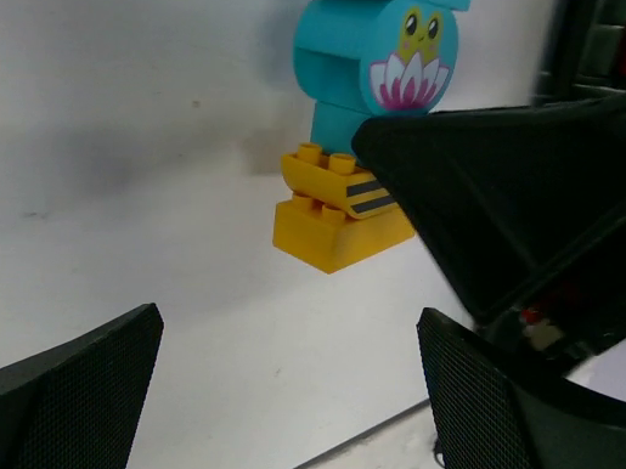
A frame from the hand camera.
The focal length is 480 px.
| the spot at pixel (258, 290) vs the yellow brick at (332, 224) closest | the yellow brick at (332, 224) |
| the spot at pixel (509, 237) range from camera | 137 millimetres |
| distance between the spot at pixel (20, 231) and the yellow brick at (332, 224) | 117 millimetres |
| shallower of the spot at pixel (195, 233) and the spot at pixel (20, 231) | the spot at pixel (20, 231) |
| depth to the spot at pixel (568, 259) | 119 millimetres |
